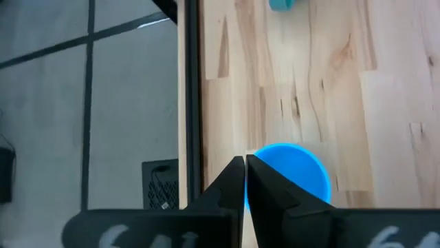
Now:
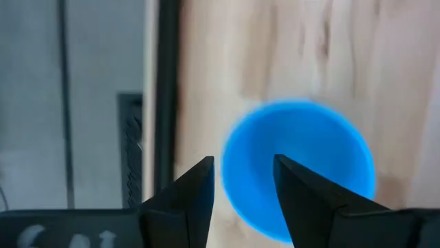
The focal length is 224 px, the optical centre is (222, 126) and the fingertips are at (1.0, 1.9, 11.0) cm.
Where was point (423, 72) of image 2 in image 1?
[359, 123]
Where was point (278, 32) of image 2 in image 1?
[266, 106]
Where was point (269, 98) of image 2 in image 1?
[266, 145]
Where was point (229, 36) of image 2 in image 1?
[235, 111]
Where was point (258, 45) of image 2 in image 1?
[254, 115]
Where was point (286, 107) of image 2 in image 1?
[276, 148]
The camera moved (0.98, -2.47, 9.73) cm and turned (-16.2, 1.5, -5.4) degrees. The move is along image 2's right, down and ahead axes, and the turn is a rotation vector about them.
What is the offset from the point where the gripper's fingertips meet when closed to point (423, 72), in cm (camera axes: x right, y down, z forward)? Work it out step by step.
Same point in image 1: (359, 123)
Lens distortion: small
Without the rotation = (359, 123) rotated by (16.2, -1.5, 5.4) degrees = (359, 72)
Parallax in x = 359 - 423 = -64 px
Pixels from centre = 359 - 222 = 137 px
Depth = (focal length * move right - pixels from centre * move ahead) / parallax = (224 * 0.98 - 137 * 9.73) / (-64) = (219.52 - 1333.01) / (-64) = -1113.49 / (-64) = 17.4 cm
Right of the camera ≈ 15.9 cm
Down from the camera ≈ -4.2 cm
Offset = (right, down, depth) - fingertips = (15.9, -4.2, 17.4) - (1.0, 1.9, 11.0) = (14.9, -6.1, 6.4) cm
If I closed now, would that point be between the fingertips? no
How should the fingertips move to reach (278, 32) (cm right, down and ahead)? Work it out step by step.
Same point in image 1: (266, 106)
Lens distortion: small, but the point shifts too little to triangulate reliably
Depth by eye ≈ 20.7 cm
Right of the camera = (x - centre x) * depth / focal length = (278 - 222) * 20.7 / 224 = 5.2 cm
Down from the camera = (y - centre y) * depth / focal length = (32 - 126) * 20.7 / 224 = -8.7 cm
Offset = (right, down, depth) - fingertips = (5.2, -8.7, 20.7) - (1.0, 1.9, 11.0) = (4.2, -10.6, 9.7) cm
If I closed now, would that point be between the fingertips? no
